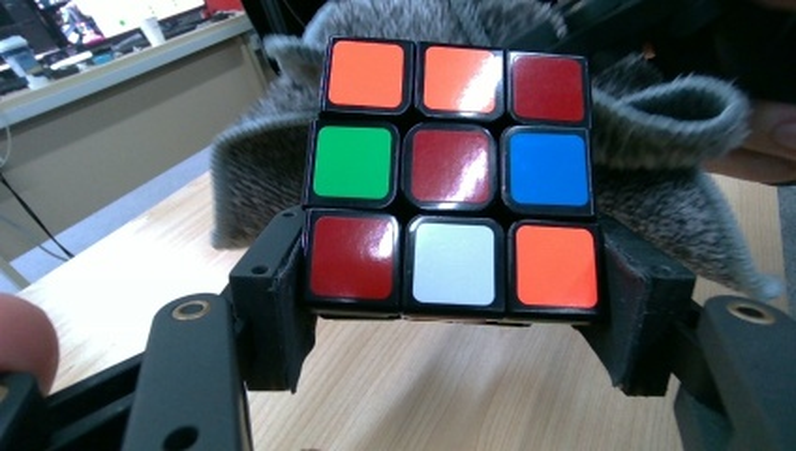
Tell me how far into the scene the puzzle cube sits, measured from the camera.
9.0 centimetres.
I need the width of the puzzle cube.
6.3 centimetres.
